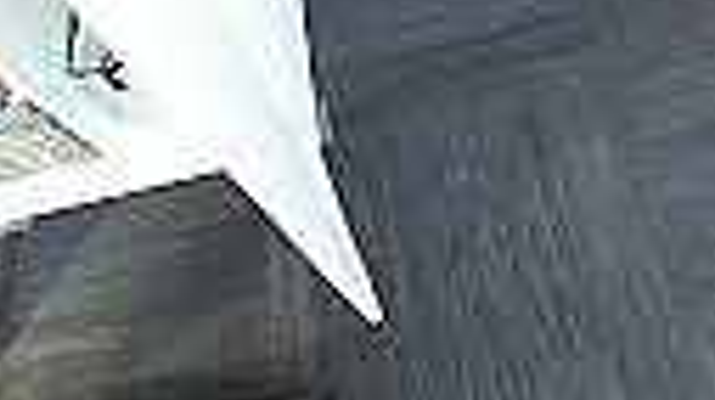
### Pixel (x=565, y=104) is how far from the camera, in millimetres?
936 mm

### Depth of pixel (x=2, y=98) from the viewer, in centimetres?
88.4 cm

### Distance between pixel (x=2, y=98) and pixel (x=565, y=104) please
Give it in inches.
41.3 in

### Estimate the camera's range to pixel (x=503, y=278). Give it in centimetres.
83.7 cm

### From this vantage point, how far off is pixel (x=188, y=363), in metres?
0.882 m

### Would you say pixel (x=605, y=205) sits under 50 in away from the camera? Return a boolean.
True

